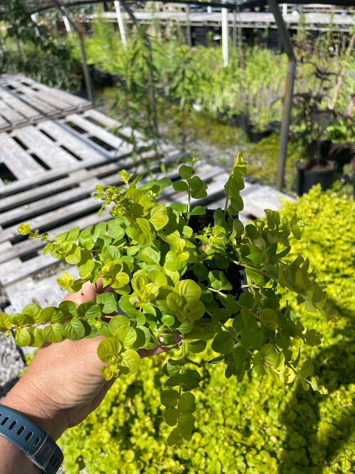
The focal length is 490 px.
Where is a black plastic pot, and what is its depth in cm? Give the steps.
Position in the image: (314, 178)
Edges: (297, 182), (336, 173)
Size in the image = sqrt((336 - 297)^2 + (182 - 173)^2) = 40 px
Actual size: about 26.1 cm
Depth = focal length * actual size / size in the image = 490 * 26.1 / 40 = 319.7 cm
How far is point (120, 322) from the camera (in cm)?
137.2
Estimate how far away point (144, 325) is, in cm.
141.7
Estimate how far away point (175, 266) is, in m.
1.409
